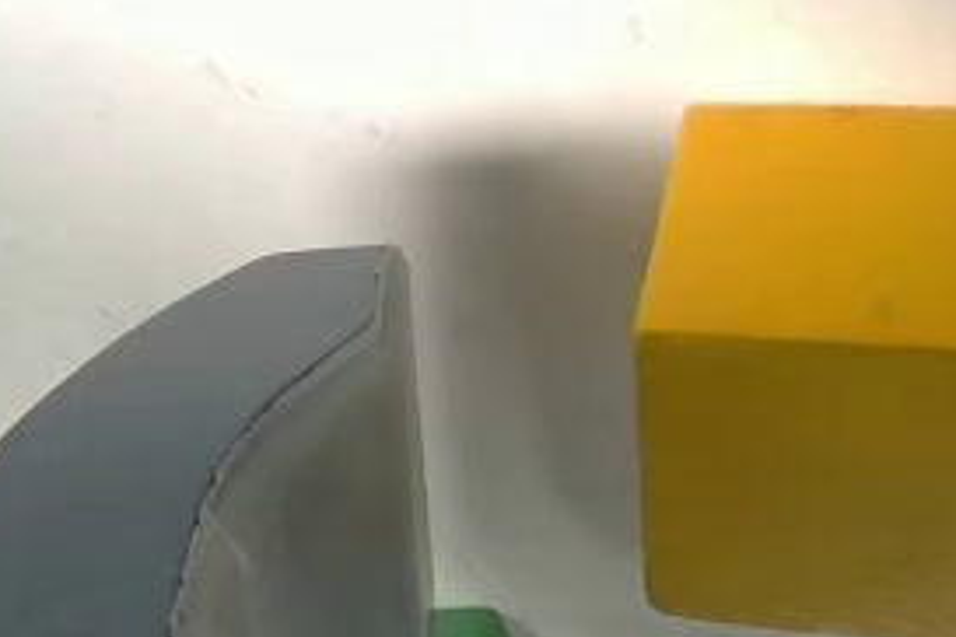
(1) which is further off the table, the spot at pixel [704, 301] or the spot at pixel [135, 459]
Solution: The spot at pixel [135, 459]
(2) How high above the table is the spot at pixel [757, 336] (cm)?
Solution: Approx. 4.7 centimeters
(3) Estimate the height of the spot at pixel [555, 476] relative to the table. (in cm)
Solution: Approx. 0.0 centimeters
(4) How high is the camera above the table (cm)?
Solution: Approx. 13.6 centimeters
